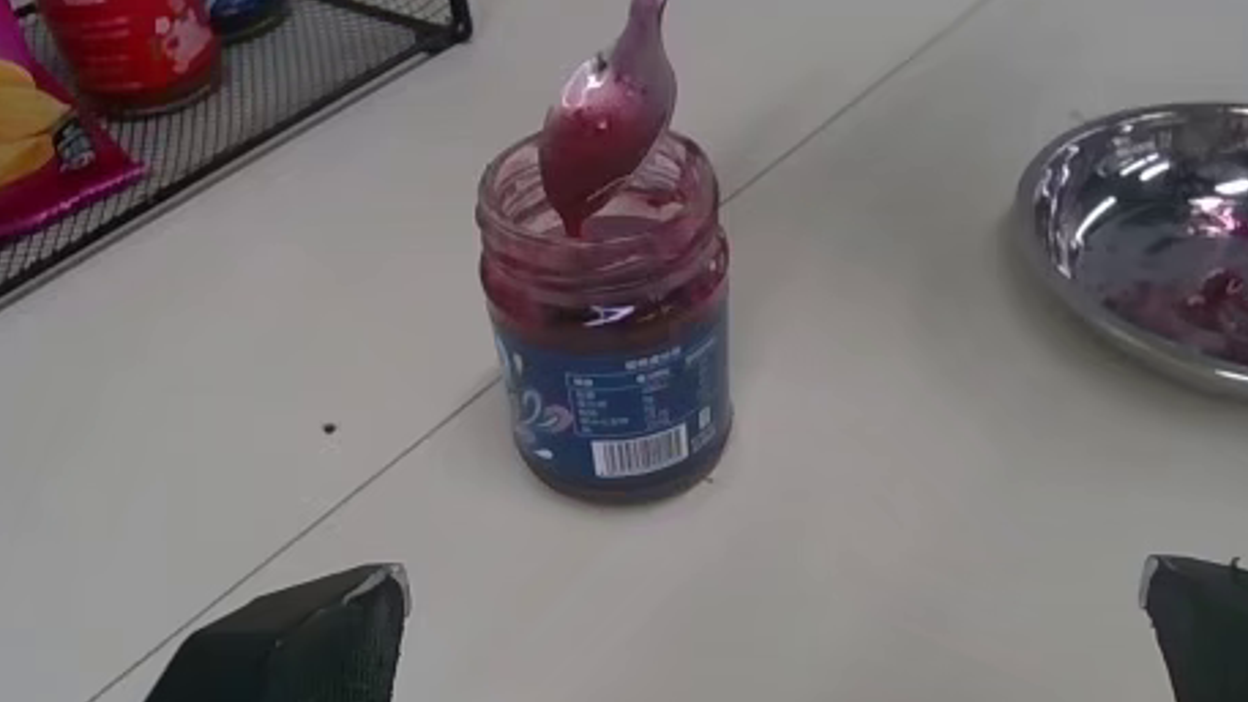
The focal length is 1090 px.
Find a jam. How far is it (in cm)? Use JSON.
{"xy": [610, 318], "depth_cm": 23.2}
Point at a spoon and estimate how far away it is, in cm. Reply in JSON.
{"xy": [610, 116], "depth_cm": 22.0}
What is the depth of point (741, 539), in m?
0.270
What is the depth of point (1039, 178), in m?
0.326
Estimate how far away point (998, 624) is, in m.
0.249
